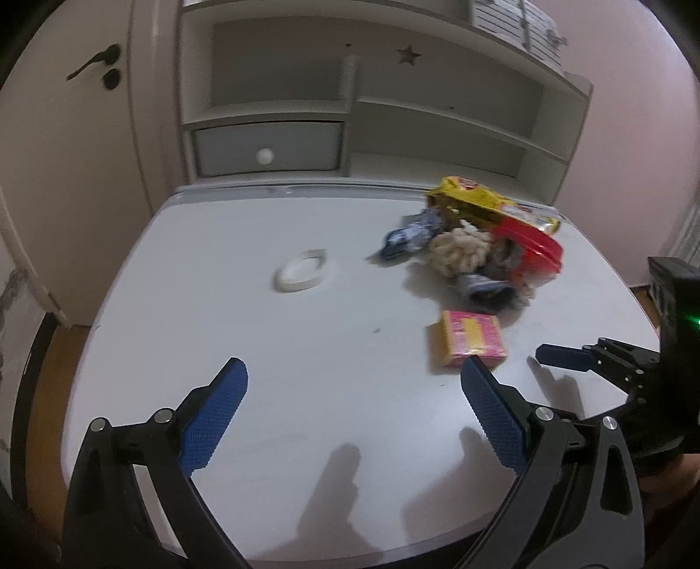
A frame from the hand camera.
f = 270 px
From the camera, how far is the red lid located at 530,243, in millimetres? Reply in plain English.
About 194 millimetres from the camera.
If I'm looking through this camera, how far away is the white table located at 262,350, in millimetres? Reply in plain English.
Somewhere near 181 millimetres.
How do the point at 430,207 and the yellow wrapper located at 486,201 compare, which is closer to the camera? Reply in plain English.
the yellow wrapper located at 486,201
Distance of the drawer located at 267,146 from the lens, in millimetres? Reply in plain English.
Somewhere near 355 millimetres.
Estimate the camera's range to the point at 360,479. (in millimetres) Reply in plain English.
126 millimetres or so.
